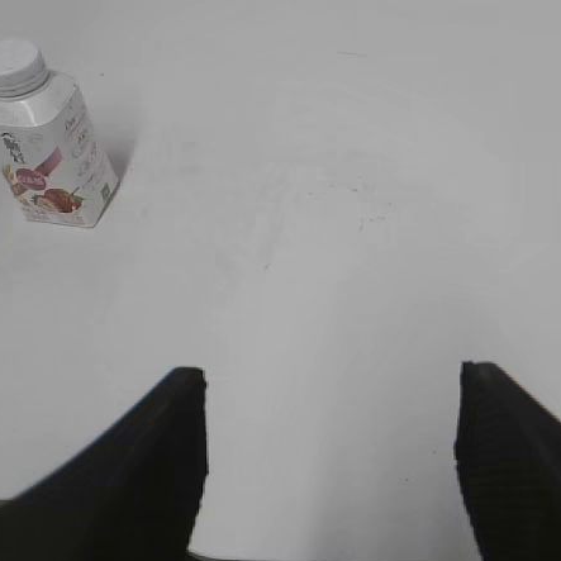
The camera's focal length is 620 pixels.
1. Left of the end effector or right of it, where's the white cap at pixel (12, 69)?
Left.
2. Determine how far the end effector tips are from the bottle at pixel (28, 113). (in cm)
35.1 cm.
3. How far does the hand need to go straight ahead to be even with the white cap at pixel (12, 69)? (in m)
0.297 m.
